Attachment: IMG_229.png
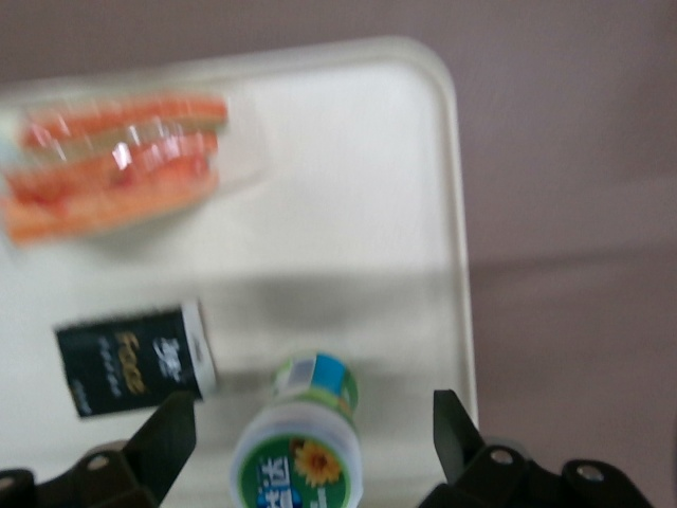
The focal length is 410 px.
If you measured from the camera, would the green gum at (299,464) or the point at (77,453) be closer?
green gum at (299,464)

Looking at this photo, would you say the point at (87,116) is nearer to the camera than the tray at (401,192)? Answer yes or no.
Yes.

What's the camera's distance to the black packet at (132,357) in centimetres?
21.4

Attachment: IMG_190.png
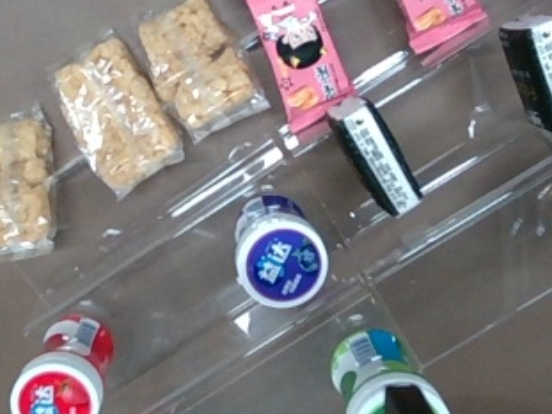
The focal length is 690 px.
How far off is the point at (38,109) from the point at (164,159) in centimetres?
12.3

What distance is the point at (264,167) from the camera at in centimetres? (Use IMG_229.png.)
22.7

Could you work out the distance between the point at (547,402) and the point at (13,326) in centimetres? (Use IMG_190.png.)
47.9

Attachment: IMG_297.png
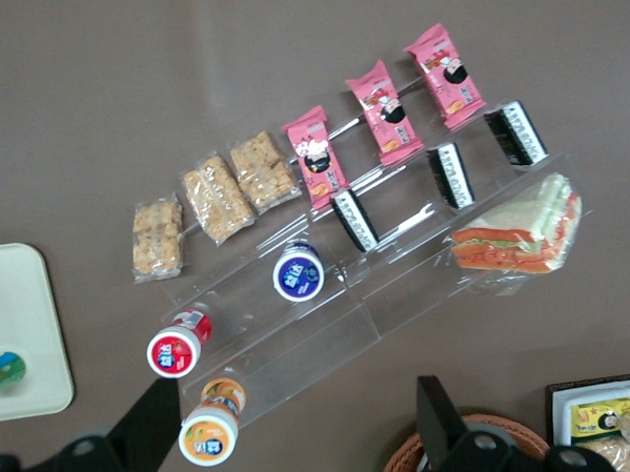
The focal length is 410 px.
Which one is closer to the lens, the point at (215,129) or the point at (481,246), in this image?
point at (481,246)

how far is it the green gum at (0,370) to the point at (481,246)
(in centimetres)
66.9

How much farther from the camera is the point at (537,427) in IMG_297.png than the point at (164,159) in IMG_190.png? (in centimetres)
13.6

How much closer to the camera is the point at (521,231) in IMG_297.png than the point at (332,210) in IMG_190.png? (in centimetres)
22.8

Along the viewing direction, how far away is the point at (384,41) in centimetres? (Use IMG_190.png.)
55.7

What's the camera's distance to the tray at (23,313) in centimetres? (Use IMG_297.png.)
61.5

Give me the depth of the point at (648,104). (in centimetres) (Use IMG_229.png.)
21.9

